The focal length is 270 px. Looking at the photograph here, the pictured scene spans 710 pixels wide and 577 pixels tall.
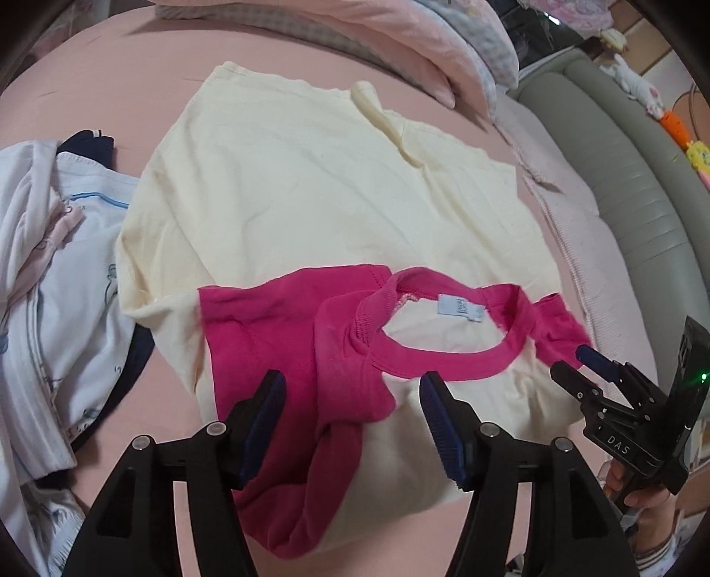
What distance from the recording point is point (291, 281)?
14.9cm

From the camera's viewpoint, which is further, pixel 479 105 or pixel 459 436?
pixel 479 105

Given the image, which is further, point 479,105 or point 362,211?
point 479,105

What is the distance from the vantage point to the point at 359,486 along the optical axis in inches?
4.85

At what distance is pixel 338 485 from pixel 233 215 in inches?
6.92

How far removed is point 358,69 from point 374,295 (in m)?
0.490

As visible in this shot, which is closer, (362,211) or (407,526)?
(407,526)

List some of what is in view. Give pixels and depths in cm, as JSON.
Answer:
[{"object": "cream T-shirt", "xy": [311, 187], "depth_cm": 20.6}]

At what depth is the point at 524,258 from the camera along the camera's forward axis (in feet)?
0.964

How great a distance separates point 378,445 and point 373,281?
9.9cm

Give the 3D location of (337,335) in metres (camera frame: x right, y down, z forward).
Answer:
(-0.007, 0.018, 0.146)

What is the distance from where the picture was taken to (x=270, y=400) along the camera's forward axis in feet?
0.304

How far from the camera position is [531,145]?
1.781ft

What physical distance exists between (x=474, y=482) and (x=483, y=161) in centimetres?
44.3

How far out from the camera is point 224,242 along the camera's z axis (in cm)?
15.9

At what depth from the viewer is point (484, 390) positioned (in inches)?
7.61

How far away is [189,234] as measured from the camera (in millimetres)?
151

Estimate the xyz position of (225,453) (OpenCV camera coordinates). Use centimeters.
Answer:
(-3.7, 4.4, 6.5)
